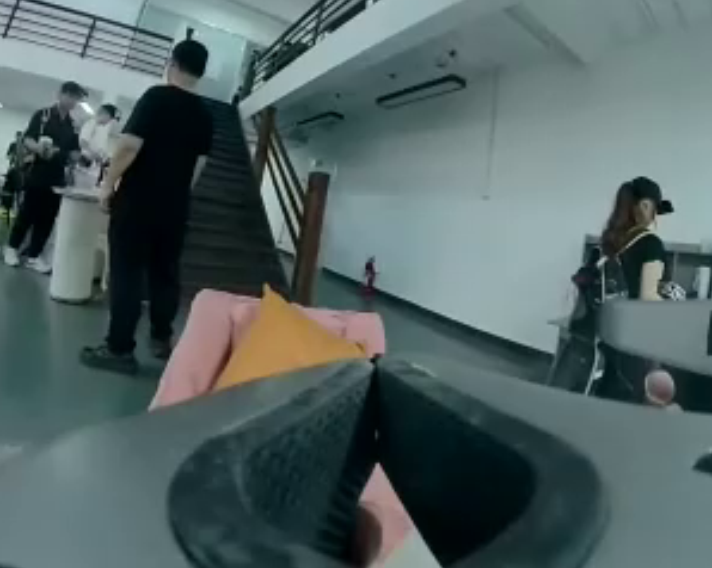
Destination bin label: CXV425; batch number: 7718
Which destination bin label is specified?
CXV425
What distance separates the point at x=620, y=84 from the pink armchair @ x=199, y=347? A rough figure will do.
about 10 feet
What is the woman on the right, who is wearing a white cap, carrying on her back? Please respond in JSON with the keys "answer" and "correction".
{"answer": "a backpack", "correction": "The cap is black, not white."}
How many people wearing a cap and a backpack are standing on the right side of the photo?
One person
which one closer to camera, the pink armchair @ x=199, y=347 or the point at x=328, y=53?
the pink armchair @ x=199, y=347
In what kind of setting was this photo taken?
An indoor hall with white walls
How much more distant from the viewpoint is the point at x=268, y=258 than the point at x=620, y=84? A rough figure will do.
about 5 feet
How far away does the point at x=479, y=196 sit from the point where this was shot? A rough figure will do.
about 11 feet
